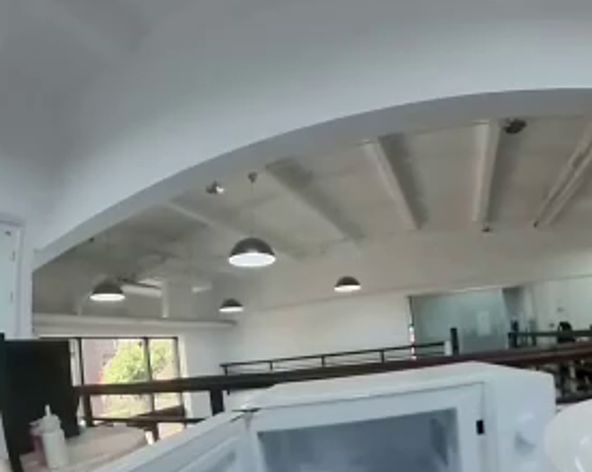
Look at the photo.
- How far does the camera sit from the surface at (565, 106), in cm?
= 122.8
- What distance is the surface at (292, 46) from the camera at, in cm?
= 190.7
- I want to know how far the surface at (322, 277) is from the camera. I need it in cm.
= 543.0
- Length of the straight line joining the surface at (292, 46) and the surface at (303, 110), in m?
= 0.504
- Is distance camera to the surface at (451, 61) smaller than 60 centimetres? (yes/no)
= no
